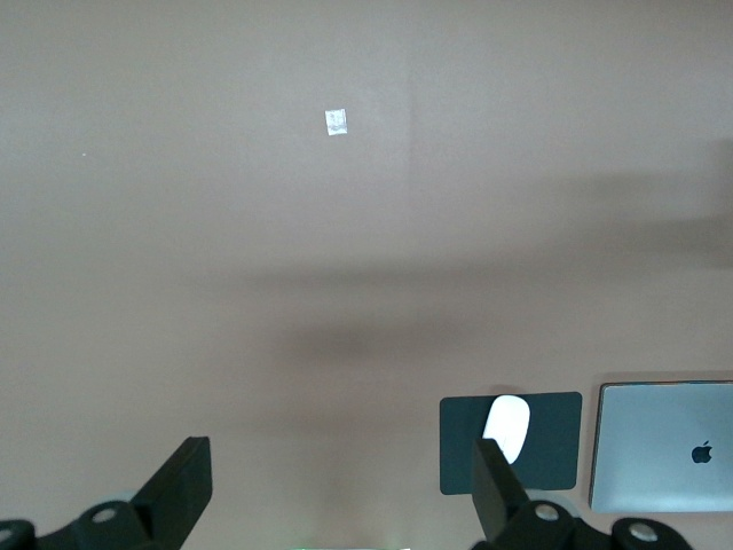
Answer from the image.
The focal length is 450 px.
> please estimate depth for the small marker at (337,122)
55.4 centimetres.
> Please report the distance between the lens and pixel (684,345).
Close to 62.0 centimetres.
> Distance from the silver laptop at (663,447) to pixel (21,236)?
Approximately 94.8 centimetres.
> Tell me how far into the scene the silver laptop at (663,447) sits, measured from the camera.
Its depth is about 64.7 centimetres.
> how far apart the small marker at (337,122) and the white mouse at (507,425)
~47.8 centimetres
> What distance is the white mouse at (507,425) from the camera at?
About 63.4 centimetres.
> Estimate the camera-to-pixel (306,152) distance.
Pixel (306,152) sits about 56.2 centimetres away.
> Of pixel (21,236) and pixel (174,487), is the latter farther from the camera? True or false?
false
